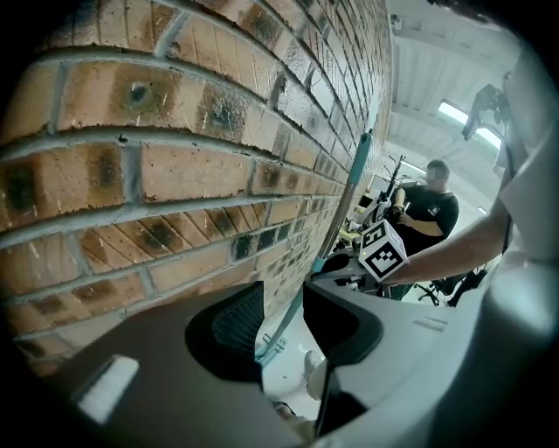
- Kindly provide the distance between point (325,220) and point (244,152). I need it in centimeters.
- 57.0 centimeters
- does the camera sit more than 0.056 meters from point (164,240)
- yes
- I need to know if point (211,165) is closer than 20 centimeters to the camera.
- yes
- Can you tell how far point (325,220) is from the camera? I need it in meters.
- 0.639 meters
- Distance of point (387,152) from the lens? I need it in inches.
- 114.6 inches
